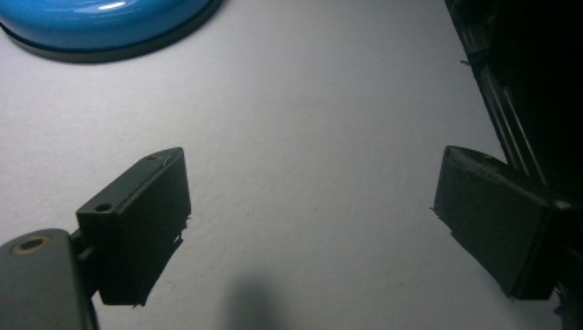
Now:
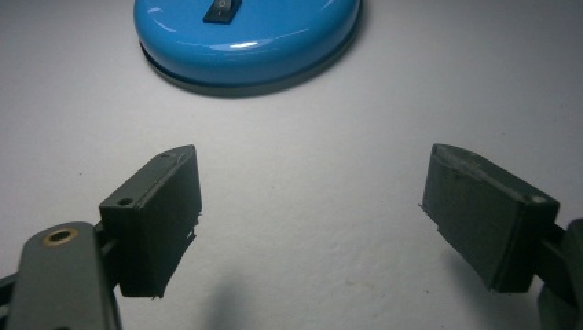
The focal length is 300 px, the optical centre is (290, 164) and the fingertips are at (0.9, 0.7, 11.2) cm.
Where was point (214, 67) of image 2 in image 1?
[75, 32]
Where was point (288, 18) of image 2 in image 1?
out of view
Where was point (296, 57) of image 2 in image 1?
[159, 19]
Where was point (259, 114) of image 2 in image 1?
[122, 80]
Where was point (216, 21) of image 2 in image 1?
out of view
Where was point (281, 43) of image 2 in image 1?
[147, 3]
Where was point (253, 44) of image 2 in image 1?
[120, 5]
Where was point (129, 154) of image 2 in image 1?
out of view
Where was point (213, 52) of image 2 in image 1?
[77, 16]
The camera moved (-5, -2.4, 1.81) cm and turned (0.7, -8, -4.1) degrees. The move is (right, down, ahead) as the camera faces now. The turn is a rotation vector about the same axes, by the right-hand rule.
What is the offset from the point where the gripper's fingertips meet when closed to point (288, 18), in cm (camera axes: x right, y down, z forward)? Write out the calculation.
In image 1: out of view, so can't triangulate
Depth by eye ≈ 15.7 cm
Right of the camera = (x - centre x) · depth / focal length = (288 - 290) · 15.7 / 300 = -0.1 cm
Down from the camera = (y - centre y) · depth / focal length = (18 - 164) · 15.7 / 300 = -7.6 cm
From the fingertips = (right, down, depth) - fingertips = (-0.1, -7.6, 15.7) - (0.9, 0.7, 11.2) = (-1.0, -8.3, 4.5) cm
Between the fingers? no
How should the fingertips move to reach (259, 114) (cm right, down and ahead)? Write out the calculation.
In image 1: (122, 80)
Lens distortion: small
With the camera's turn undone = (122, 80) rotated by (-0.7, 8, 4.1) degrees = (179, 79)
Parallax in x = 179 - 259 = -80 px
Pixels from centre = 179 - 290 = -111 px
Depth = (focal length · move right - pixels from centre · move ahead) / parallax = (300 · (-5) - (-111) · 1.81) / (-80) = (-1500 - (-200.91)) / (-80) = -1299.09 / (-80) = 16.2 cm
Right of the camera = (x - centre x) · depth / focal length = (259 - 290) · 16.2 / 300 = -1.7 cm
Down from the camera = (y - centre y) · depth / focal length = (114 - 164) · 16.2 / 300 = -2.7 cm
From the fingertips = (right, down, depth) - fingertips = (-1.7, -2.7, 16.2) - (0.9, 0.7, 11.2) = (-2.6, -3.4, 5.0) cm
Between the fingers? no
